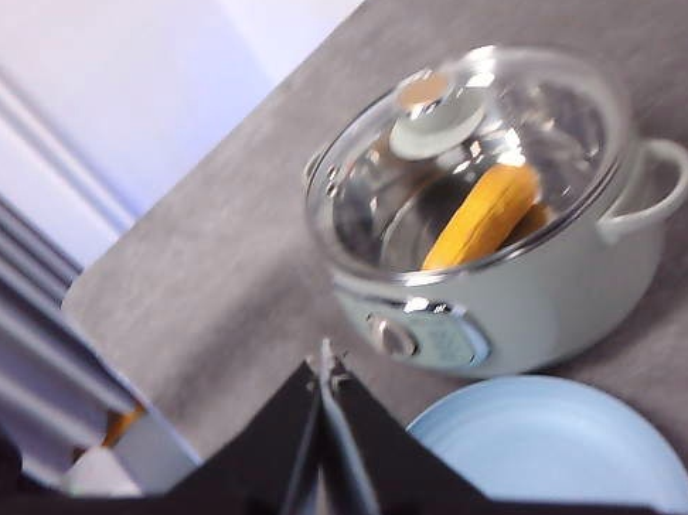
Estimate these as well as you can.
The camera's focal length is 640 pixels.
**Question:** Estimate depth: the surface at <310, 402>.
A) 52 mm B) 107 mm C) 25 mm
**Answer:** B

**Question:** Give me the range from the camera to the corn at <482, 214>.
A) 274 mm B) 876 mm C) 490 mm D) 1566 mm
**Answer:** C

**Question:** What is the distance between the surface at <667, 23> and the corn at <482, 214>, measured point to point?
A) 366 mm B) 736 mm C) 91 mm D) 182 mm
**Answer:** A

**Question:** how far the surface at <510, 361> from the surface at <64, 60>
A) 291 mm B) 1332 mm C) 623 mm D) 136 mm
**Answer:** B

**Question:** Camera distance of the surface at <314, 262>?
A) 688 mm B) 1086 mm
**Answer:** A

**Question:** Give me the difference in range between the surface at <64, 60> and the surface at <667, 23>, the first being farther.
A) 1084 mm B) 346 mm C) 741 mm D) 506 mm
**Answer:** C

